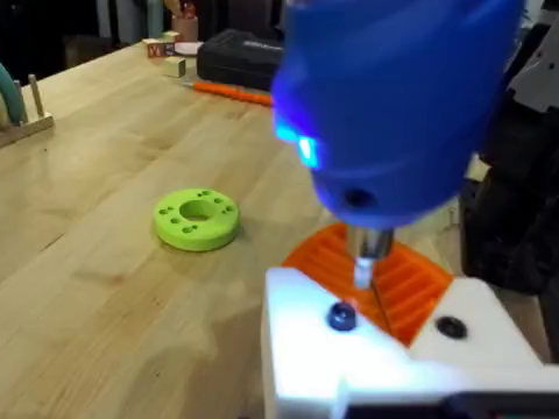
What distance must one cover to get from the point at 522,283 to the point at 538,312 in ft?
0.10

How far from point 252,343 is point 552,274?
0.29 m

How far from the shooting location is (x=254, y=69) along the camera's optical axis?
777mm

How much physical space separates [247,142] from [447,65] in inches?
22.02

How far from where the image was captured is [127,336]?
323 mm

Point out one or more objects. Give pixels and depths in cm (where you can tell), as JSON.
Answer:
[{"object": "green disc", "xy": [196, 219], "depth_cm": 44.9}, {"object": "screwdriver", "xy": [390, 105], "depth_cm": 7.5}, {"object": "dark screw", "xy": [342, 317]}]

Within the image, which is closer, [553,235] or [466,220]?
[553,235]

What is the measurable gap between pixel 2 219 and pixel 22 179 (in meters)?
0.08

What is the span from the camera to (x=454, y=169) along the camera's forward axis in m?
0.09

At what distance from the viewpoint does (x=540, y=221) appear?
0.41 m

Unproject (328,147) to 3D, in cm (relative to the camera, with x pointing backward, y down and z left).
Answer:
(-8.4, -1.2, -1.0)

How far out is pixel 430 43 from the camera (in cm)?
6.9

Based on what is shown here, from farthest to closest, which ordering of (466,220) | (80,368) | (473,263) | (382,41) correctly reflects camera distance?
(466,220) > (473,263) > (80,368) > (382,41)

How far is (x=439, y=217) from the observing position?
520mm

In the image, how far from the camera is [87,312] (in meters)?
0.34

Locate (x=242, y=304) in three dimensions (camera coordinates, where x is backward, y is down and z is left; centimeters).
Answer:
(-36.7, 8.3, 3.2)

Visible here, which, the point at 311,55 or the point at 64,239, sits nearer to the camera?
the point at 311,55

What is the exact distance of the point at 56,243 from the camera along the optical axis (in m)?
0.40
